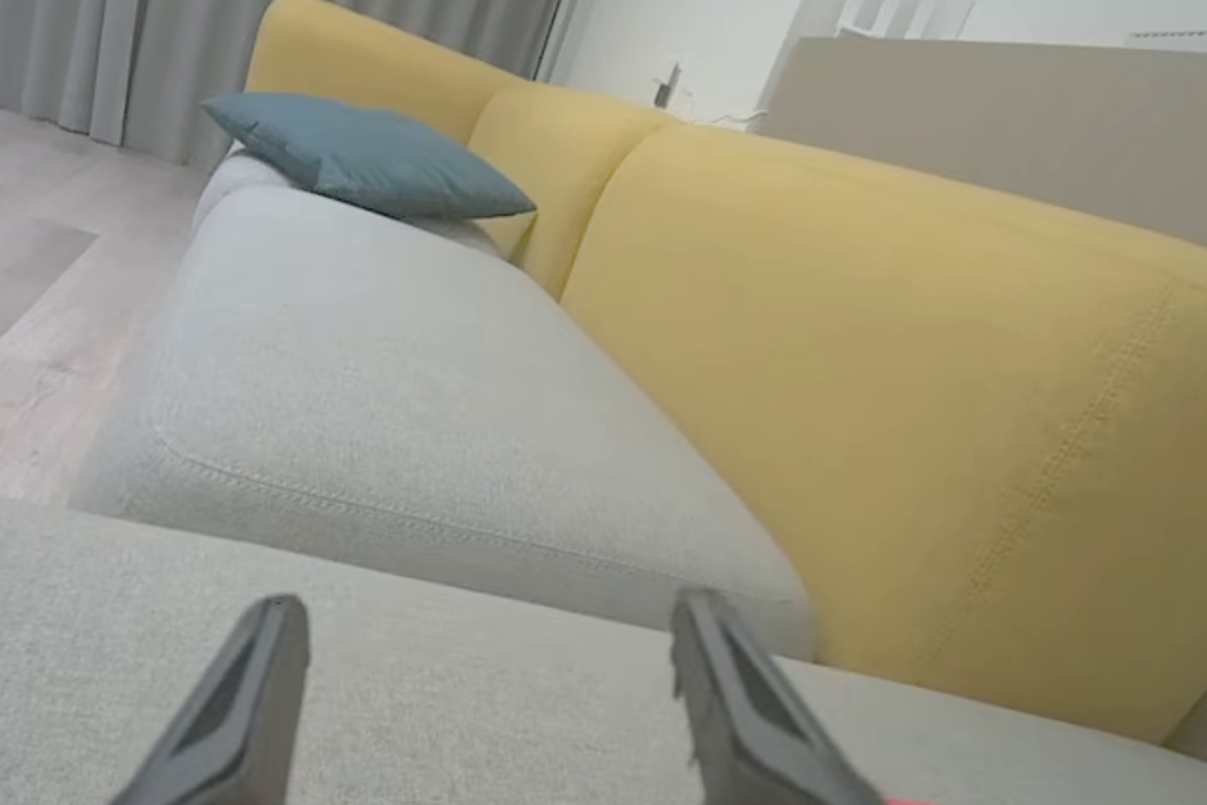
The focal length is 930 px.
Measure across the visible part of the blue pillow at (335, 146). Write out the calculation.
True span ≈ 64.6 cm
Opposite edges: (205, 107), (533, 206)
Span in the image = √((533 − 205)² + (206 − 107)²) = 343 px
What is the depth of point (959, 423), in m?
0.704
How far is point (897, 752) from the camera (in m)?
0.448
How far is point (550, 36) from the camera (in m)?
3.411
